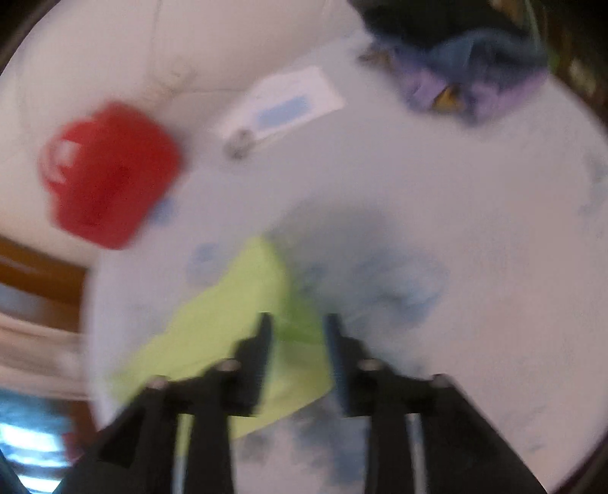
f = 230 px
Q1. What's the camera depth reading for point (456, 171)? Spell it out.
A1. Eight inches.

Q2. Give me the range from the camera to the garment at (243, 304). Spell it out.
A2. Ten inches.

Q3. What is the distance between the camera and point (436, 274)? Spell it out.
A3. Seven inches.

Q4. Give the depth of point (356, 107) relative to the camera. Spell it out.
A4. Eleven inches.

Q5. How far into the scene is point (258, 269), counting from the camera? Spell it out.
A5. Ten inches.

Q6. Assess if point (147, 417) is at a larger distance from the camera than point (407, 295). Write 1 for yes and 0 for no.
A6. 0

